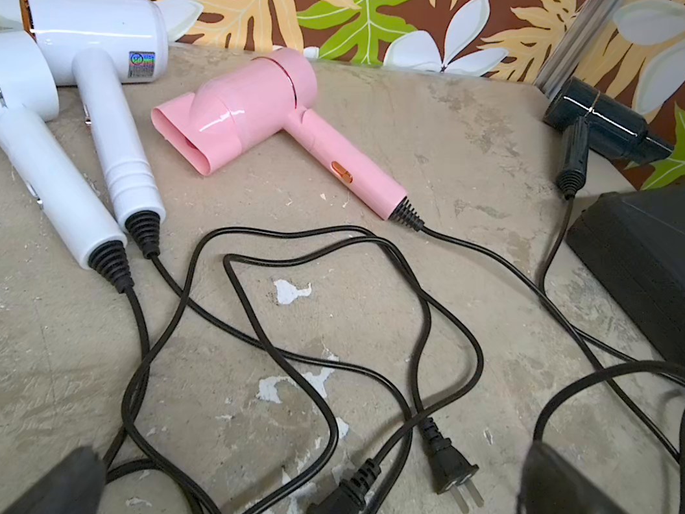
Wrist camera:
(1) Which gripper side, right or left, should face away from the illegible sticker @ 140,58 for a sideways push, as the camera sees it?
Solution: right
(2) Suppose something hits the illegible sticker @ 140,58 on the side opposite the plug @ 451,468. Does the illegible sticker @ 140,58 move left or right in the image?
Solution: right
(3) Suppose both were swapped for identical balls at the same spots. Which ball would appear tinier, the plug @ 451,468 or the illegible sticker @ 140,58?
Solution: the illegible sticker
(4) If the plug @ 451,468 were put where the illegible sticker @ 140,58 is and the illegible sticker @ 140,58 where the plug @ 451,468 is, would the illegible sticker @ 140,58 be moving away from the camera?
Solution: no
(5) Ranking the objects by how close they appear to the image's bottom edge, closest first, does the plug @ 451,468 rank above the illegible sticker @ 140,58?
Solution: yes
(6) If the gripper visits the plug @ 451,468 and then comes home, is the outward part of the trip rightward as seen from the wrist camera?
Solution: yes
